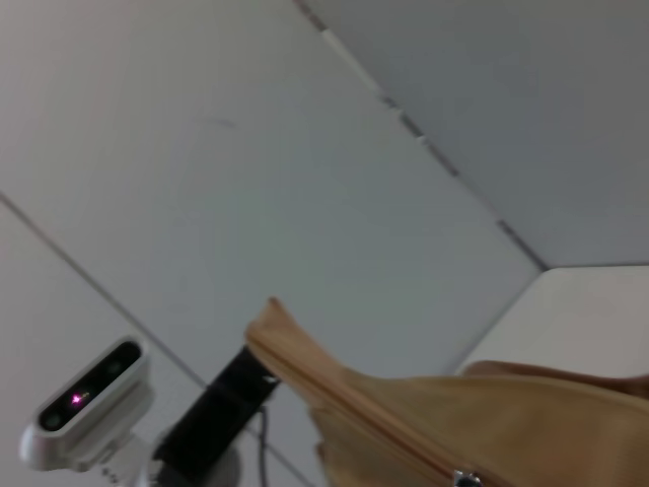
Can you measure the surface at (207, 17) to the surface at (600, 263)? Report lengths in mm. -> Roughly 557 millimetres in a straight line.
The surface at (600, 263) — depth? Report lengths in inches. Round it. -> 29 inches or so.
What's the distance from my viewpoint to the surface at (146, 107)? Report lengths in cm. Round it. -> The depth is 73 centimetres.
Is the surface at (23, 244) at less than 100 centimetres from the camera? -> yes
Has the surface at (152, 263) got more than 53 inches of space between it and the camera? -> no
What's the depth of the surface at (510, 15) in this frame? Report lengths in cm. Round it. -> The surface at (510, 15) sits about 55 centimetres away.
